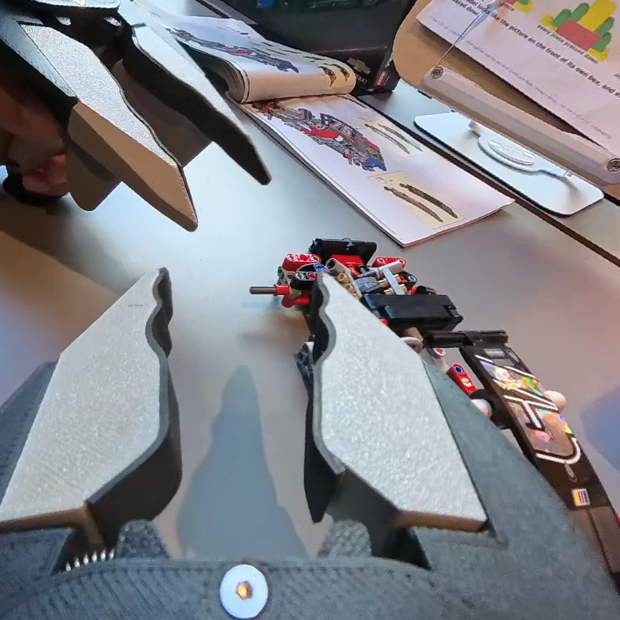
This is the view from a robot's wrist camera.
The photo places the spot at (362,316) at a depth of 114mm.
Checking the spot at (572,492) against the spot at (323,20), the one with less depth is the spot at (572,492).
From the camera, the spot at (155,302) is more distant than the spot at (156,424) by 35mm.
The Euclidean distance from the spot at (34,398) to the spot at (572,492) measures 165mm.
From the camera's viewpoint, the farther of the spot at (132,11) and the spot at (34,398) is the spot at (132,11).
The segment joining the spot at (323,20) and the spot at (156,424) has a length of 697mm.
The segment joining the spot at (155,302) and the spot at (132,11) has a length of 189mm.
